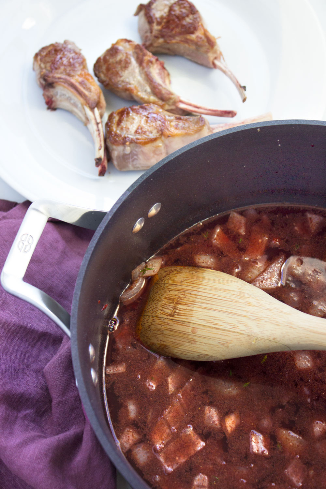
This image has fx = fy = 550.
(1) Jaw opening for the diced shallot at x=180, y=450 in mm? Digits only.
Solution: 10
(2) I'm curious how long the diced shallot at x=180, y=450 is. (in mm) Digits only.
Solution: 20
